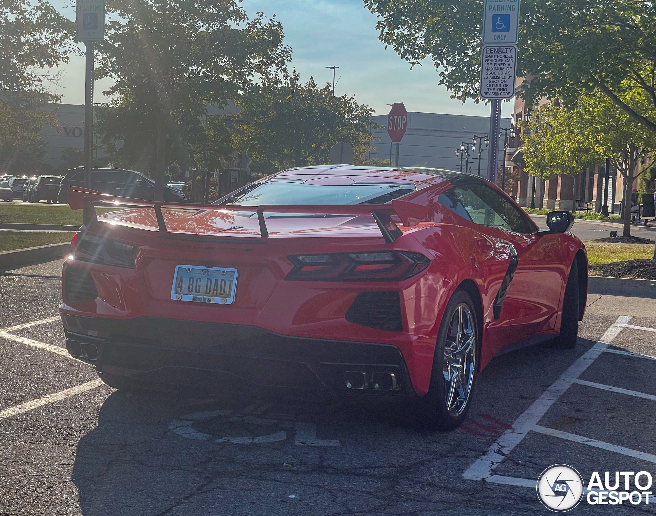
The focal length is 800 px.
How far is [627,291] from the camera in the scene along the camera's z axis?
10422 millimetres

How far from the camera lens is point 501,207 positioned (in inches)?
218

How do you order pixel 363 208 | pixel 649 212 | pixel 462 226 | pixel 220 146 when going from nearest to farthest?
pixel 363 208
pixel 462 226
pixel 649 212
pixel 220 146

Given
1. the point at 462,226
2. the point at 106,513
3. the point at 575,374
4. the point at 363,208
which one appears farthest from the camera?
the point at 575,374

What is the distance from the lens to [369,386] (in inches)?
139

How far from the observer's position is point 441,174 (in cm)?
519

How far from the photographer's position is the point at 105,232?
13.2 ft

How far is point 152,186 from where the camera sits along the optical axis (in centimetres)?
3092

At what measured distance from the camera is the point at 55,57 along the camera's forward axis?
77.8ft

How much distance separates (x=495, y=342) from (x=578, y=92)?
8304 mm

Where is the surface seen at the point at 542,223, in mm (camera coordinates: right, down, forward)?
(8895, -1411, 32938)

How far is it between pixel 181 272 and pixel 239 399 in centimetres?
106

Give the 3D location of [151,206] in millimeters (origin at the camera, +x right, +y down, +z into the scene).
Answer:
(-910, -264, 4102)

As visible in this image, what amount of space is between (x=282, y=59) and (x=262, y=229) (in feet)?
77.0

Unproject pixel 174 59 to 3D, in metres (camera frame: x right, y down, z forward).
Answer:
(-4.69, -6.06, 24.33)

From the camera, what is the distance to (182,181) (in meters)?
72.8

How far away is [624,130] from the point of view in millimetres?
24016

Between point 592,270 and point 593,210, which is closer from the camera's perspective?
point 592,270

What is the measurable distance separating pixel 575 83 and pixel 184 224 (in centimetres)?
903

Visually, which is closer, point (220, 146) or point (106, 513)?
point (106, 513)

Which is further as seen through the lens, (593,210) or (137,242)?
(593,210)

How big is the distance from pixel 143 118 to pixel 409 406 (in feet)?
187

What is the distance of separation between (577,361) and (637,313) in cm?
296
